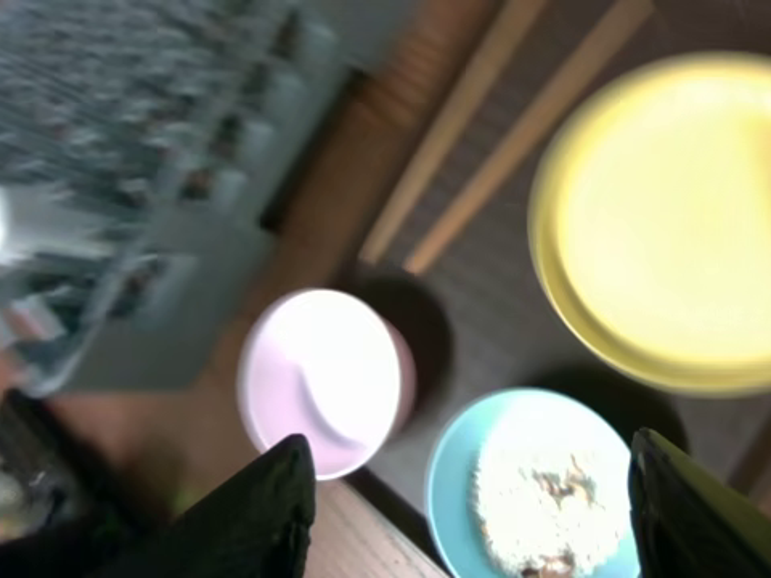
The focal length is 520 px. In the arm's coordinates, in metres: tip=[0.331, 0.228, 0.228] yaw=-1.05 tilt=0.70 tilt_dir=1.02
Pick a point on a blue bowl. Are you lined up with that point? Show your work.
Blue bowl: at (535, 408)
Going straight down, the gripper lands at: (599, 413)
Offset right in the picture ≈ -0.037 m
Offset up in the picture ≈ -0.001 m
Picture right, in the arm's axes = (cos(yaw), sin(yaw)) = (cos(-1.05), sin(-1.05)) = (0.498, -0.867)
Picture up, in the arm's axes = (-sin(yaw), cos(yaw)) = (0.867, 0.498)
Move = offset right × picture right + offset up × picture up = -0.037 × (0.498, -0.867) + (-0.001) × (0.867, 0.498) = (-0.019, 0.032) m
New position = tip + move = (0.331, 0.228) + (-0.019, 0.032) = (0.312, 0.260) m
Length of the move = √((-0.019)² + 0.032²) = 0.037 m
Lined up (within 0.02 m)? 0.037 ≥ 0.02, so no
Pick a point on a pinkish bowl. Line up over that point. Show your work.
Pinkish bowl: at (328, 370)
Going straight down, the gripper lands at: (599, 413)
Offset right in the picture ≈ -0.198 m
Offset up in the picture ≈ 0.021 m
Picture right, in the arm's axes = (cos(yaw), sin(yaw)) = (cos(-1.05), sin(-1.05)) = (0.498, -0.867)
Picture up, in the arm's axes = (-sin(yaw), cos(yaw)) = (0.867, 0.498)
Move = offset right × picture right + offset up × picture up = -0.198 × (0.498, -0.867) + 0.021 × (0.867, 0.498) = (-0.080, 0.182) m
New position = tip + move = (0.331, 0.228) + (-0.080, 0.182) = (0.251, 0.410) m
Length of the move = √((-0.080)² + 0.182²) = 0.199 m
Lined up before moving (within 0.02 m)? 0.199 ≥ 0.02, so no
